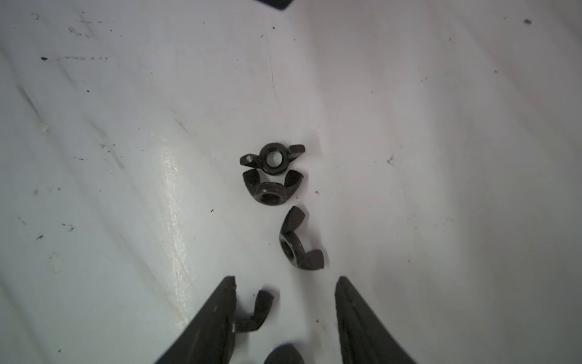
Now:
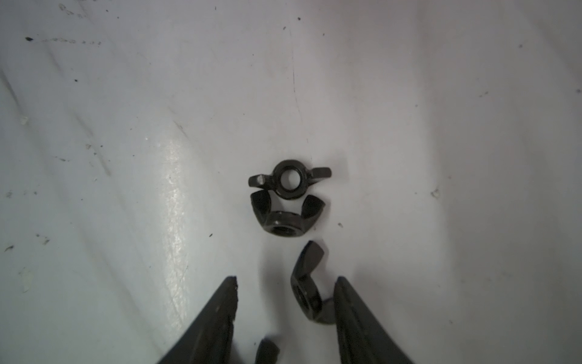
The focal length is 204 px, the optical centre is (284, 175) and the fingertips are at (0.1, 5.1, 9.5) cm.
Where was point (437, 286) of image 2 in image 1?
[396, 233]
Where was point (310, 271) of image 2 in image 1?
[294, 229]
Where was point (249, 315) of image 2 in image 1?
[248, 273]
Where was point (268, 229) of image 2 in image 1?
[258, 198]
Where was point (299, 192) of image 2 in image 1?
[281, 167]
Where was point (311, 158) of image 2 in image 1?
[290, 141]
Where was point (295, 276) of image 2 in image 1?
[282, 233]
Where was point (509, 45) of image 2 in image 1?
[441, 39]
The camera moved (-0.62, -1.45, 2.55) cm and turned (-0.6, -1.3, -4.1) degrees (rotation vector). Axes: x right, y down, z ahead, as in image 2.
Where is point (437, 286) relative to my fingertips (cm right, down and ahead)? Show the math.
Match in image 1: (396, 233)
Lens distortion: small
Without the rotation = (396, 233) rotated by (0.6, 1.3, 4.1) degrees = (397, 240)
Parallax in y = 240 − 286 = -46 px
Pixels from centre = 240 − 175 = 65 px
Depth = (focal length × move down − pixels from centre × move ahead) / parallax = (204 × (-1.45) − 65 × 2.55) / (-46) = (-295.8 − 165.75) / (-46) = -461.55 / (-46) = 10.0 cm
Right of the camera ≈ 7.5 cm
Down from the camera ≈ 5.1 cm
From the fingertips = (right, down, depth) − fingertips = (7.5, 5.1, 10.0) − (0.1, 5.1, 9.5) = (7.4, 0.0, 0.5) cm
If I closed now, would that point be between the fingertips? no
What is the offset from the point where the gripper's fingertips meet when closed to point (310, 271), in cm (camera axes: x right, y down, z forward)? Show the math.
Match in image 1: (294, 229)
Lens distortion: small
Without the rotation = (294, 229) rotated by (0.6, 1.3, 4.1) degrees = (295, 228)
Parallax in y = 228 − 271 = -43 px
Pixels from centre = 228 − 175 = 53 px
Depth = (focal length × move down − pixels from centre × move ahead) / parallax = (204 × (-1.45) − 53 × 2.55) / (-43) = (-295.8 − 135.15) / (-43) = -430.95 / (-43) = 10.0 cm
Right of the camera ≈ 1.3 cm
Down from the camera ≈ 4.4 cm
From the fingertips = (right, down, depth) − fingertips = (1.3, 4.4, 10.0) − (0.1, 5.1, 9.5) = (1.2, -0.7, 0.5) cm
If I closed now, would that point be between the fingertips? maybe
